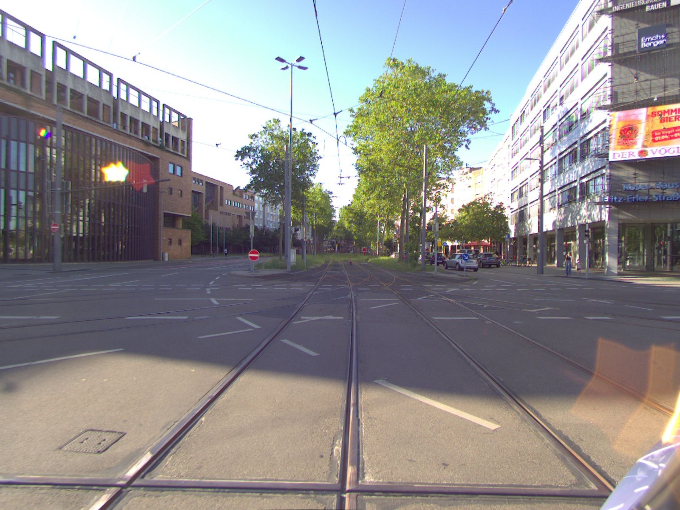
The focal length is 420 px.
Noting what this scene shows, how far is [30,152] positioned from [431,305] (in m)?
36.6

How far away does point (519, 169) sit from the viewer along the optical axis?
63340 mm

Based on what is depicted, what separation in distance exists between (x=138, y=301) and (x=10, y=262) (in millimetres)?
28987

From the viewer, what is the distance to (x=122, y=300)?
37.0 ft

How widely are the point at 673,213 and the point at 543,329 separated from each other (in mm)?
27982

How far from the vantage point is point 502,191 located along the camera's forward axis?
7857 centimetres

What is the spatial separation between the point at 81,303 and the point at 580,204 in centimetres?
3868

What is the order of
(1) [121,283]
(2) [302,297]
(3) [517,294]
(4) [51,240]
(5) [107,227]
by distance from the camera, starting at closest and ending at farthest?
(2) [302,297]
(3) [517,294]
(1) [121,283]
(4) [51,240]
(5) [107,227]

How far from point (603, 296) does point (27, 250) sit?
143ft

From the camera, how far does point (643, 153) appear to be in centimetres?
2910

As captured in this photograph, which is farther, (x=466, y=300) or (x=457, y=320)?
(x=466, y=300)

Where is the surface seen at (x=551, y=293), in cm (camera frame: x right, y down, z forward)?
(758, 135, 1573)

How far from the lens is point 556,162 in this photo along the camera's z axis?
1767 inches

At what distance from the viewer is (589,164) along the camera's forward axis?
3550 cm

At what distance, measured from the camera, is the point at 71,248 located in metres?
36.2

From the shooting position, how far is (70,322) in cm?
793

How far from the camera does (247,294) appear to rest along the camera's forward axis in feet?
44.7

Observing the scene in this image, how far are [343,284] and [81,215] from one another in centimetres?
3102

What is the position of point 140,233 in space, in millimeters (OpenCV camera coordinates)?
(-22361, -2250, 45891)

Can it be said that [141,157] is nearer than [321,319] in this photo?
No

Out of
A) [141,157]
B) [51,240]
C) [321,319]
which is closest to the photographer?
[321,319]

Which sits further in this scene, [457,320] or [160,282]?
[160,282]

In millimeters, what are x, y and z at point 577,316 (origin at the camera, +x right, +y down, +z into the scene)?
(5505, 1377, 10237)
